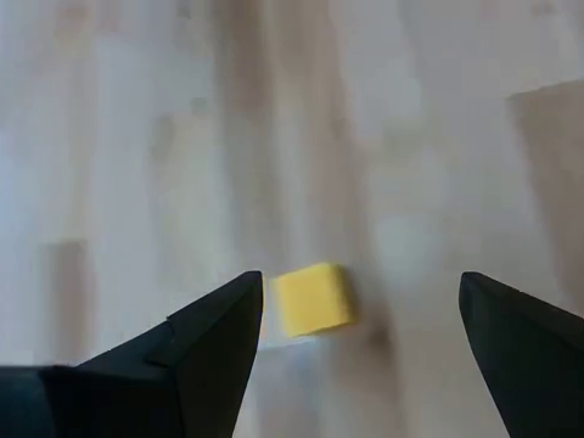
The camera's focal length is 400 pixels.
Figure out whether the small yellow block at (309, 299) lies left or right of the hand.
Left, that's it.
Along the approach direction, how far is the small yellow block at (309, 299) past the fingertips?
Still 6.5 cm.
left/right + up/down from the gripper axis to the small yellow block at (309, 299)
It's 1.9 cm to the left and 4.2 cm down in the gripper's frame.
